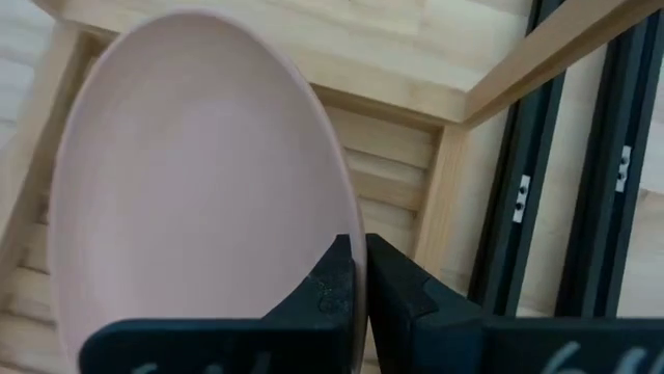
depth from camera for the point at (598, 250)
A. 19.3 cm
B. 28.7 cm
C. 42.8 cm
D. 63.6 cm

A. 19.3 cm

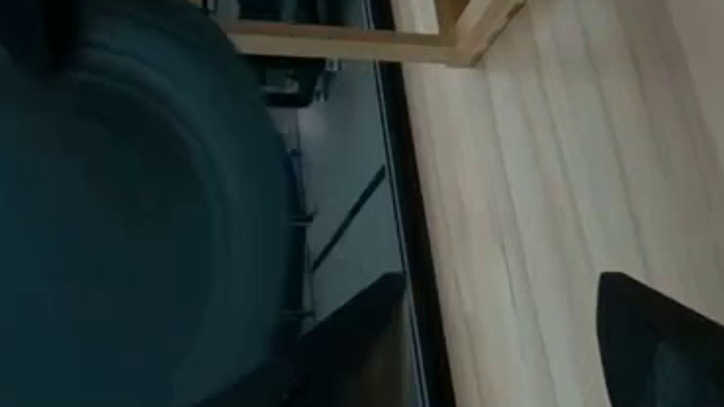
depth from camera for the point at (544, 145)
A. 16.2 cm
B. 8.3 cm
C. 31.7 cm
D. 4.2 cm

C. 31.7 cm

